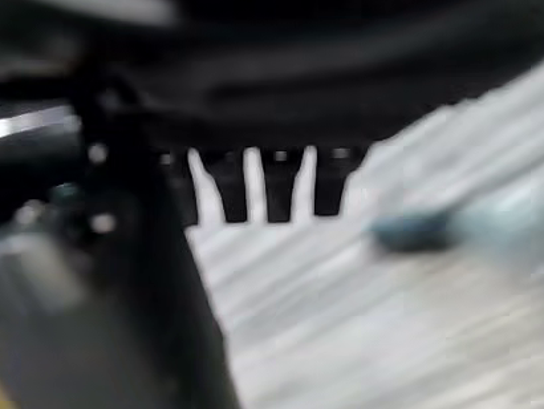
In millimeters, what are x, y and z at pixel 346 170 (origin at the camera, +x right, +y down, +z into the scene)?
(21, -9, 111)

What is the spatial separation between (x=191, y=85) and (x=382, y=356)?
0.600 m

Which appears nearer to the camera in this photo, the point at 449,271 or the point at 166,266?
the point at 166,266

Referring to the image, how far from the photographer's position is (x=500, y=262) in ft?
1.659

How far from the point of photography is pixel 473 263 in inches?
20.47

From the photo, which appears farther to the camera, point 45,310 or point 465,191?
point 465,191

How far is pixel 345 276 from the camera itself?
23.40 inches

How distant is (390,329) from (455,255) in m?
0.141

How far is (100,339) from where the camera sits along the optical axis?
0.208 ft

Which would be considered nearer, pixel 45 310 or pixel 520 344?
pixel 45 310

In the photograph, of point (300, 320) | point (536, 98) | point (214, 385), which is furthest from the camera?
point (300, 320)

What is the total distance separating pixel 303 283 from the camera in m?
0.623

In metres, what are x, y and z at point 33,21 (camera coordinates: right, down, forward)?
(-0.026, -0.020, 0.045)

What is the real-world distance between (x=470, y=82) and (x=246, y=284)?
0.633 metres

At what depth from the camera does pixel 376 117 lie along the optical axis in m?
0.061

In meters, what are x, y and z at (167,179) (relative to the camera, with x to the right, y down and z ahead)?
(-0.018, -0.004, 0.071)

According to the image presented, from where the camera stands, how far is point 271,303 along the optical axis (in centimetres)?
64.8

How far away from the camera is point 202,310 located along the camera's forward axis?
78 millimetres

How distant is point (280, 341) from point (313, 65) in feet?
2.100

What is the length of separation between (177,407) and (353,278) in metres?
0.540

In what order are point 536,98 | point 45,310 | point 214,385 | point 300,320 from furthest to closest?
point 300,320 → point 536,98 → point 214,385 → point 45,310

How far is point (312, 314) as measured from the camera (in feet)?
2.028
